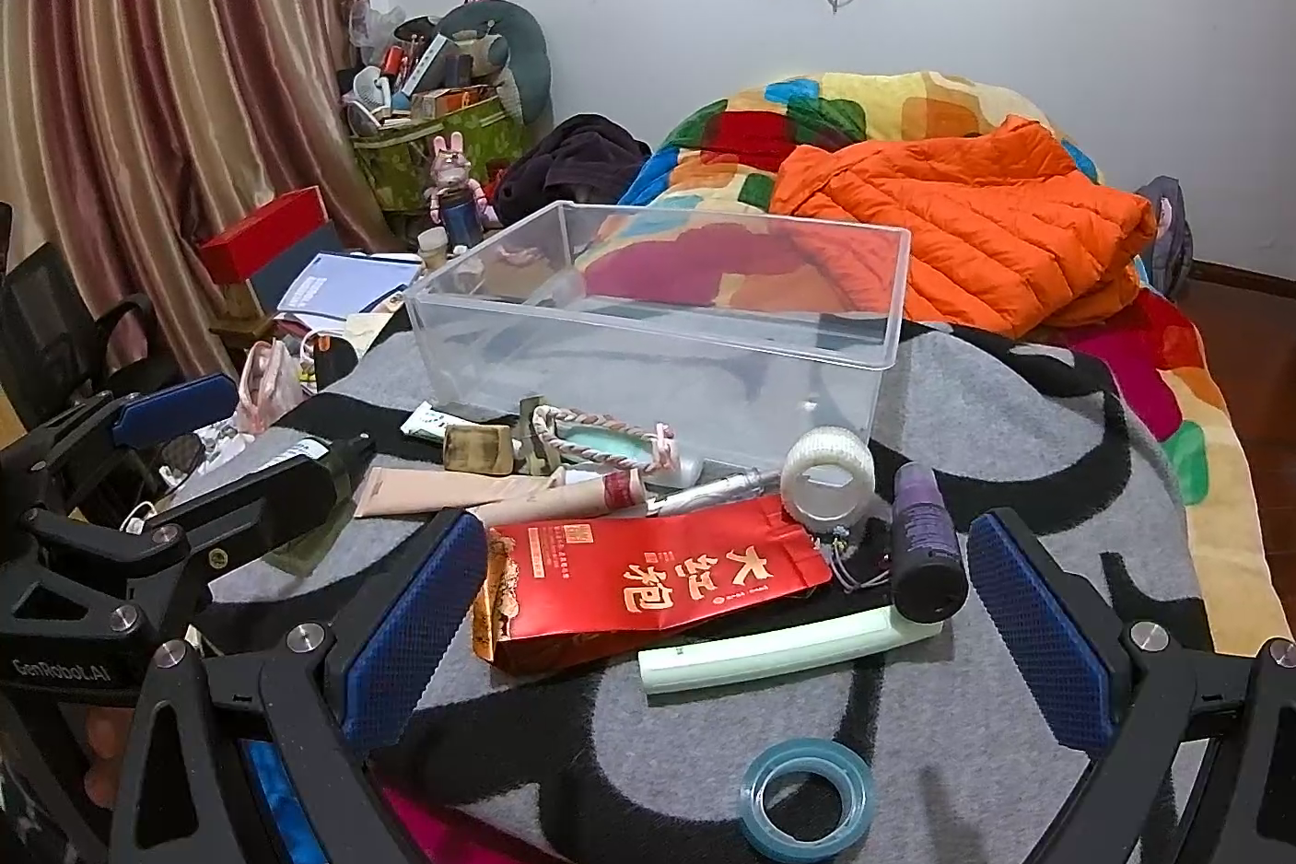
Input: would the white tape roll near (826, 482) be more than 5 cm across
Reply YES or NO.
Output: NO
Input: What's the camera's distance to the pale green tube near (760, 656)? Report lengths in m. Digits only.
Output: 0.168
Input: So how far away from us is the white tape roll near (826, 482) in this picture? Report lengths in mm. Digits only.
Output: 221
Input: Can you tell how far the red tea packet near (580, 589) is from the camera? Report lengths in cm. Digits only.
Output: 18.2
